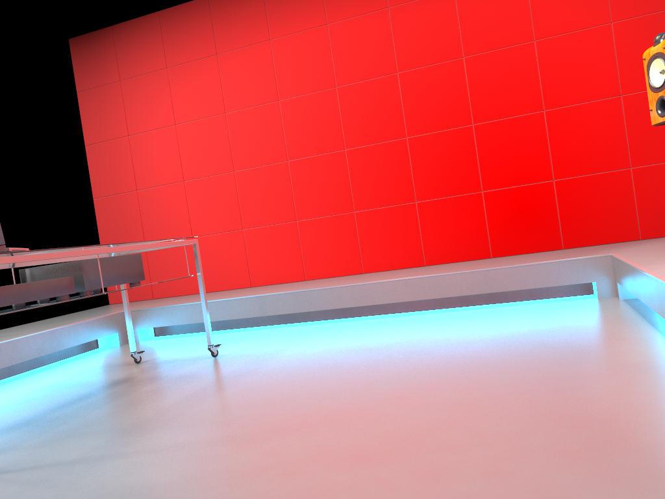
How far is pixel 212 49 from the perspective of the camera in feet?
16.1

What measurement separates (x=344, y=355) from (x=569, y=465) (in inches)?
63.0

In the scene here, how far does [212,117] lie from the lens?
494cm

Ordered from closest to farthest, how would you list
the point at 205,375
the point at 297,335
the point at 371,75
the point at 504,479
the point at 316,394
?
the point at 504,479
the point at 316,394
the point at 205,375
the point at 297,335
the point at 371,75

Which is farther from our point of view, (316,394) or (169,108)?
(169,108)

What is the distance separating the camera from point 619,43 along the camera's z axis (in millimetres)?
3924

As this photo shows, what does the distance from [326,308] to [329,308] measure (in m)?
0.02

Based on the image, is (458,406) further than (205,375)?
No

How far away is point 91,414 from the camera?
236 centimetres

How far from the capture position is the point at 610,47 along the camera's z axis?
394 cm

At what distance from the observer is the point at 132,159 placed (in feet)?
17.1

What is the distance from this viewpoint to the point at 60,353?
402 cm

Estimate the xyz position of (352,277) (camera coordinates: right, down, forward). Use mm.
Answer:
(155, 214, 4367)

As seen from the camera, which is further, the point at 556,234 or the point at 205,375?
the point at 556,234

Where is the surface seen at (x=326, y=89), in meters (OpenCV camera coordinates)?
(-0.05, -1.27, 4.60)

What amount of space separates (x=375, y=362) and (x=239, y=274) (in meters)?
2.62

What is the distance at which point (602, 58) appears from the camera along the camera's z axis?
3.96 meters

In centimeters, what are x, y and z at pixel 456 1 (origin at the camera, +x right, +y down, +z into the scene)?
(92, -182, 424)

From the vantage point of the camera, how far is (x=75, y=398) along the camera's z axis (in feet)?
8.89

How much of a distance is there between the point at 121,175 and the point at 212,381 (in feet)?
10.6

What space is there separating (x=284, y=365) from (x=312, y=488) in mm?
1424

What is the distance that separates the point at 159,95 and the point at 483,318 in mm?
3473

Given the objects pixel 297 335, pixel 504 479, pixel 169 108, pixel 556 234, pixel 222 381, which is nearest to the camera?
pixel 504 479
